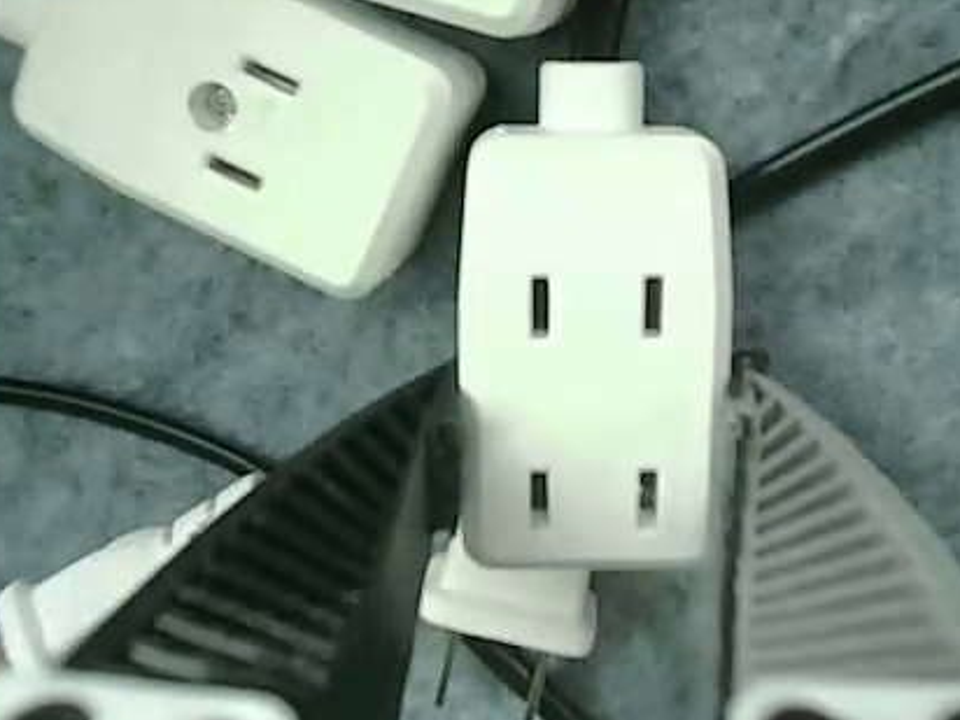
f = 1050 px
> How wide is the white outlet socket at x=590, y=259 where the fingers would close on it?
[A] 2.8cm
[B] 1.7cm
[A] 2.8cm
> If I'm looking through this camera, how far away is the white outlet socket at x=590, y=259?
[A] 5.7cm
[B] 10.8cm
[B] 10.8cm
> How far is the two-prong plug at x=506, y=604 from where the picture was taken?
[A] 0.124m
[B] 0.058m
[A] 0.124m
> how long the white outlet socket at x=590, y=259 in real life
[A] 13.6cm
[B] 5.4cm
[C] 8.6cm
[B] 5.4cm
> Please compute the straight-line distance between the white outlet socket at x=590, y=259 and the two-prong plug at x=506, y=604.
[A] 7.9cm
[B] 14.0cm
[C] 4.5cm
[C] 4.5cm
